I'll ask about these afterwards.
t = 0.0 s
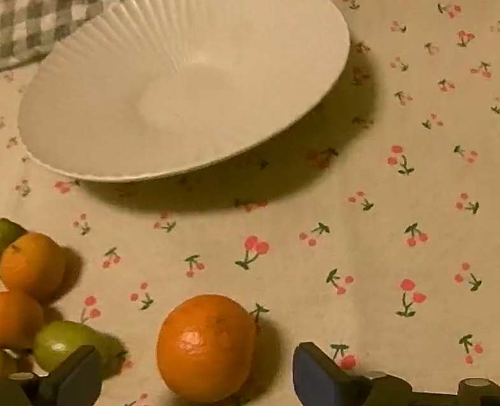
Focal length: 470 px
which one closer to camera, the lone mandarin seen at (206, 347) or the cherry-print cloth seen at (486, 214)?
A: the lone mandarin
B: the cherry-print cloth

A

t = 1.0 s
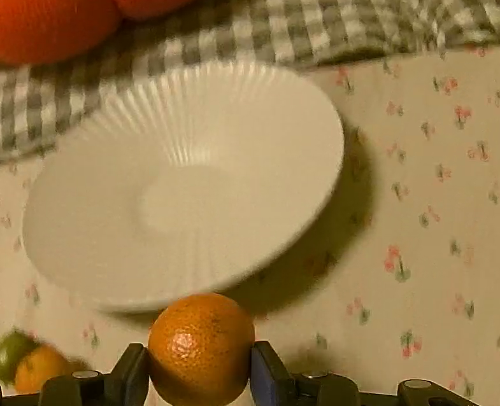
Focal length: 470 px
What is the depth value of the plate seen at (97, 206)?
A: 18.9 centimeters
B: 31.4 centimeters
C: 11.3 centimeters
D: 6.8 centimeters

B

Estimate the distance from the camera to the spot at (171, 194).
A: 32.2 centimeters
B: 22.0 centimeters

A

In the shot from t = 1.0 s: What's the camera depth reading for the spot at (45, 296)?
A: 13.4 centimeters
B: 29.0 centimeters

B

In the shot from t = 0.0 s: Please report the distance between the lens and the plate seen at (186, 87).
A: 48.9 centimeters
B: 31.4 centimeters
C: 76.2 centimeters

B

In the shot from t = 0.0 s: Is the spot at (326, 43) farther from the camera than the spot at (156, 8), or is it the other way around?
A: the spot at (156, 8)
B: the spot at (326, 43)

A

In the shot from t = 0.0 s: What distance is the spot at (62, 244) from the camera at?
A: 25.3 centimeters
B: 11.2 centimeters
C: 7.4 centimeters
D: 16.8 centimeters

A

